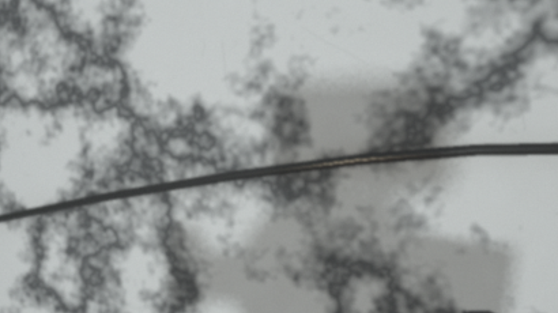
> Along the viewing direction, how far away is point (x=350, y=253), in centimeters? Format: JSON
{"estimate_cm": 19.5}
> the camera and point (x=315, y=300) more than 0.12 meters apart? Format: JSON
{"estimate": true}
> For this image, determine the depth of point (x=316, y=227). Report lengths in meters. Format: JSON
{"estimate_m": 0.198}
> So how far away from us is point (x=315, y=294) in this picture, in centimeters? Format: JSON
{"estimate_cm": 20.0}
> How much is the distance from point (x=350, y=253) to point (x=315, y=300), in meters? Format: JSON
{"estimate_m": 0.029}
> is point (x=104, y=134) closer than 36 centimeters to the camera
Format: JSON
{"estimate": true}
